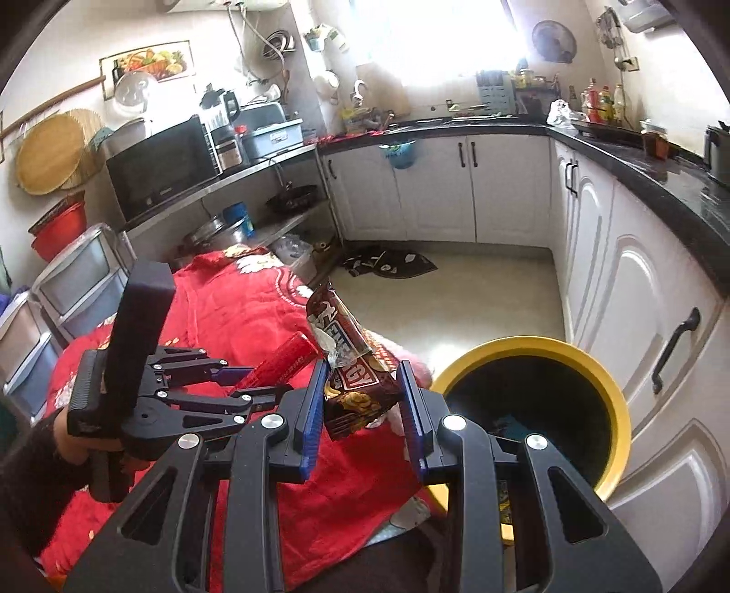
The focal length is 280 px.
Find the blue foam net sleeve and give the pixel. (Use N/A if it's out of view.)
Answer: N/A
Tell me the distance from the viewpoint to pixel [468, 192]. Round it.
Answer: 1.27 m.
